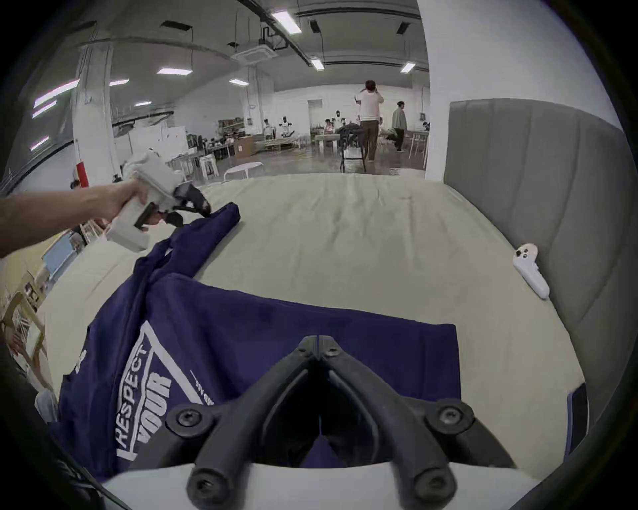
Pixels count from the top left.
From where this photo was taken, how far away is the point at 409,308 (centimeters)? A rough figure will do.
About 23 cm
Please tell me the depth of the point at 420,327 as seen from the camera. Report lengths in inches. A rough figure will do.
About 7 in
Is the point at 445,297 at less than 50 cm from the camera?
Yep
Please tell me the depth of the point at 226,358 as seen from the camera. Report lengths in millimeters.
About 172 mm
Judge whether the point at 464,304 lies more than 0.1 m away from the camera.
Yep
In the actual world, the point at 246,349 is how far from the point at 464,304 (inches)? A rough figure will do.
About 12 in
